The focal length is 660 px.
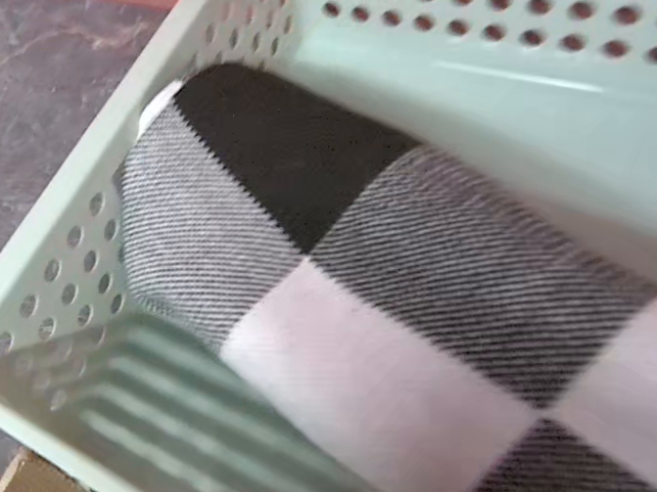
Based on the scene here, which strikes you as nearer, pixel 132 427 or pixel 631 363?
pixel 631 363

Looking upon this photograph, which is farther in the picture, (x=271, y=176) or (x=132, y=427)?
(x=132, y=427)

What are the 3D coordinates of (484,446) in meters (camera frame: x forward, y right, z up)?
(0.193, 0.036, -0.049)

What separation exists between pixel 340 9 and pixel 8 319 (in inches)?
8.43

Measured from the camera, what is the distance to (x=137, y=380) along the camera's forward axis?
274 millimetres

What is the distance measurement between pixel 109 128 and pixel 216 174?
4.9cm

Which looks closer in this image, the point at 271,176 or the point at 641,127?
the point at 271,176

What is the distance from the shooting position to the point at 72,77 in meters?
0.38

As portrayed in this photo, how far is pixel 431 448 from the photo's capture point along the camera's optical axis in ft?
0.65

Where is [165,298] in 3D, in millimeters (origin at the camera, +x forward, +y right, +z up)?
(234, -58, -18)

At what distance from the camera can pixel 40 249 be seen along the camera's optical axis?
218 mm

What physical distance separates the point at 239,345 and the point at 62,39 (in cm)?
28.3

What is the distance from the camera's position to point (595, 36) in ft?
1.02

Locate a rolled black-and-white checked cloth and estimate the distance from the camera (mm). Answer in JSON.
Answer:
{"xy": [449, 335], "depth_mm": 200}

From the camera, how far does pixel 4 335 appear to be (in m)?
0.21

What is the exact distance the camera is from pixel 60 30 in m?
0.41

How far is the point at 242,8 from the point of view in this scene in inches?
11.80
